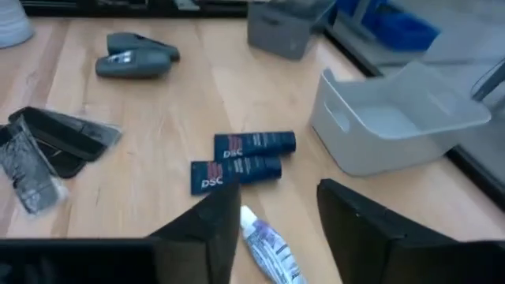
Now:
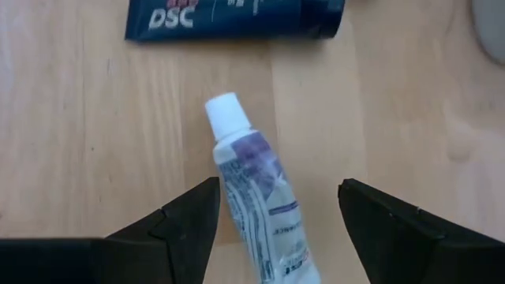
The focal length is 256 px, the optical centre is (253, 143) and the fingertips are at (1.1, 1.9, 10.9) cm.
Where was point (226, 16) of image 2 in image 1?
[236, 177]
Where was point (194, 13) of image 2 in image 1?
[222, 178]
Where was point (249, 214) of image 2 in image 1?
[267, 259]
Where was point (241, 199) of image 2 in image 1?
[262, 249]
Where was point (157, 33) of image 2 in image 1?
[206, 189]
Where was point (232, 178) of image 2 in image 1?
[255, 242]
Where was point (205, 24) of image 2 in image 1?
[227, 182]
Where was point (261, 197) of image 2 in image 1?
[270, 247]
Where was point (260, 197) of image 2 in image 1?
[270, 247]
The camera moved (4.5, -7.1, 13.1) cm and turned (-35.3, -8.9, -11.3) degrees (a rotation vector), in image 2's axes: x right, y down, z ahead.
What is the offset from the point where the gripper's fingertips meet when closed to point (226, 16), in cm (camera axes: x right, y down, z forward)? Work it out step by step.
Same point in image 1: (236, 177)
Lens distortion: small
Corrected for the turn = (236, 177) rotated by (35.3, 8.9, 11.3) degrees = (288, 9)
Shift in x = 288 - 226 = 62 px
Pixels from centre = 288 - 253 = 35 px
Depth = (focal length * move right - pixels from centre * move ahead) / shift = (256 * 4.5 - 35 * 13.1) / 62 = (1152 - 458.5) / 62 = 693.5 / 62 = 11.2 cm
Right of the camera = (x - centre x) * depth / focal length = (226 - 253) * 11.2 / 256 = -1.2 cm
Down from the camera = (y - centre y) * depth / focal length = (16 - 143) * 11.2 / 256 = -5.6 cm
From the fingertips = (right, down, depth) - fingertips = (-1.2, -5.6, 11.2) - (1.1, 1.9, 10.9) = (-2.3, -7.5, 0.3) cm
If I closed now, would that point be between the fingertips? no
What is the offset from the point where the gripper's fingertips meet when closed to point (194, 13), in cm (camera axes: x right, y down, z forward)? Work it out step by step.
Same point in image 1: (222, 178)
Lens distortion: small
Corrected for the turn = (222, 178) rotated by (35.3, 8.9, 11.3) degrees = (272, 7)
Shift in x = 272 - 194 = 78 px
Pixels from centre = 272 - 253 = 19 px
Depth = (focal length * move right - pixels from centre * move ahead) / shift = (256 * 4.5 - 19 * 13.1) / 78 = (1152 - 248.9) / 78 = 903.1 / 78 = 11.6 cm
Right of the camera = (x - centre x) * depth / focal length = (194 - 253) * 11.6 / 256 = -2.7 cm
Down from the camera = (y - centre y) * depth / focal length = (13 - 143) * 11.6 / 256 = -5.9 cm
From the fingertips = (right, down, depth) - fingertips = (-2.7, -5.9, 11.6) - (1.1, 1.9, 10.9) = (-3.8, -7.8, 0.7) cm
If I closed now, would that point be between the fingertips? no
